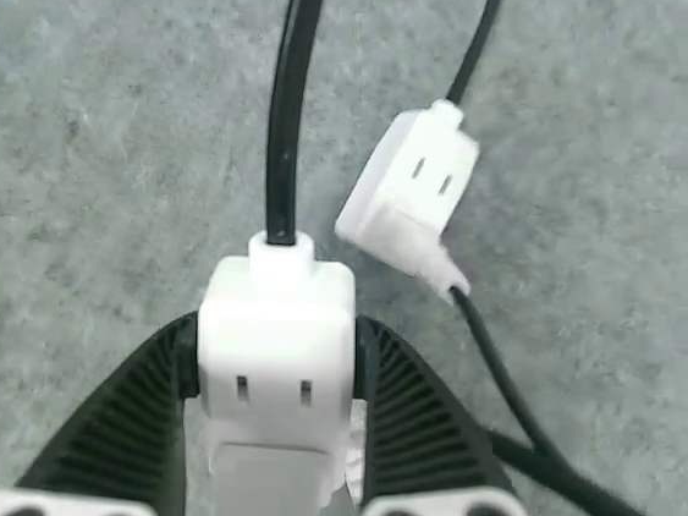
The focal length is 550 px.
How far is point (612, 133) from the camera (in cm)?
23.3
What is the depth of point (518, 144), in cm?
22.1
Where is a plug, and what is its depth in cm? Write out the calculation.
Position in the image: (401, 204)
Edges: (394, 266), (470, 138)
Apparent size = √((470 − 394)² + (266 − 138)²) = 149 px
True size ≈ 5.2 cm
Depth = focal length × true size ÷ apparent size = 550 × 5.2 ÷ 149 = 19.2 cm
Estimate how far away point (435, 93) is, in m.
0.21
